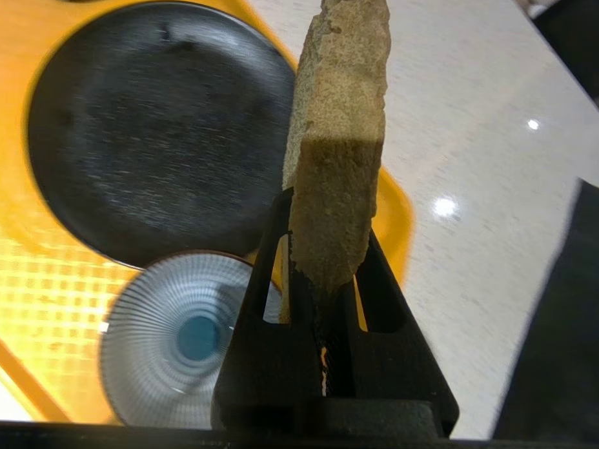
Please determine how far apart the blue-and-white striped bowl at x=170, y=339 and the black plate at x=155, y=131 are. Give it in inches. Reply in plain English.
The vector from the blue-and-white striped bowl at x=170, y=339 to the black plate at x=155, y=131 has a length of 5.8 inches.
Please determine how far apart the point at x=421, y=30 and the point at x=531, y=298 are. Give it in inches. Reply in plain English.
The vector from the point at x=421, y=30 to the point at x=531, y=298 has a length of 10.0 inches.
Please determine how far apart the point at x=507, y=110 and the point at x=5, y=41 are. Give it in inches. Reply in plain English.
The vector from the point at x=507, y=110 to the point at x=5, y=41 has a length of 16.3 inches.
Please determine how far apart the point at x=213, y=307 and the point at x=192, y=9 are. Give it in inches. Reply in plain English.
The vector from the point at x=213, y=307 to the point at x=192, y=9 has a length of 8.6 inches.
